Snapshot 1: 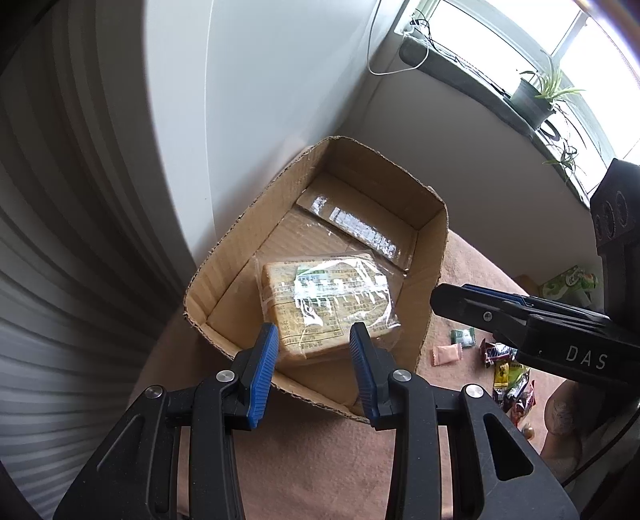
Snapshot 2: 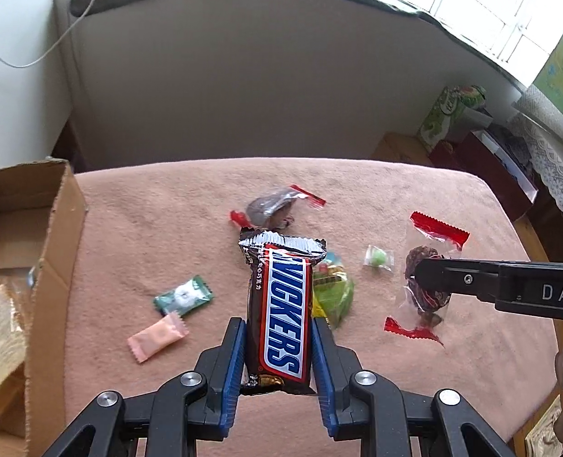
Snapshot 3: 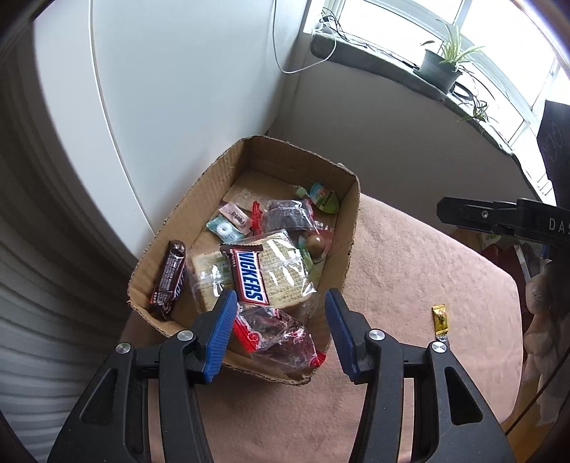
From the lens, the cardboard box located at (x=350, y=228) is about 23.4 centimetres away.
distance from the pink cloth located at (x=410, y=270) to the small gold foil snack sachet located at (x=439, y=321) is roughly 9.5 centimetres
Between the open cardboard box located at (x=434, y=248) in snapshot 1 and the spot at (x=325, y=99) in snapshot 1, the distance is 27.2 centimetres.
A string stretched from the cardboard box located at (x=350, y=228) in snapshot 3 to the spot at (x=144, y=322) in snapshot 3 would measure 24.9 centimetres.
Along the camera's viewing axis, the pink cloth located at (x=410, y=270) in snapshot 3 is 28.8 centimetres out.
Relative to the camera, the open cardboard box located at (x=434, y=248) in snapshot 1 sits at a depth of 24.6 centimetres.
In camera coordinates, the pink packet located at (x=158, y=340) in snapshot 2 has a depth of 18.9 centimetres.
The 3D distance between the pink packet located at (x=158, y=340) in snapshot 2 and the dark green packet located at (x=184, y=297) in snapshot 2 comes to 4.2 centimetres.
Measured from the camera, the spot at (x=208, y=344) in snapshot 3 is 7.2 centimetres away.
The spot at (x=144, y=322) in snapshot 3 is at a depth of 19.0 centimetres.
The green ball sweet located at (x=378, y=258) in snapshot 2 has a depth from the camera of 26.6 centimetres.
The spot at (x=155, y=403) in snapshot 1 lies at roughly 5.7 centimetres from the camera.
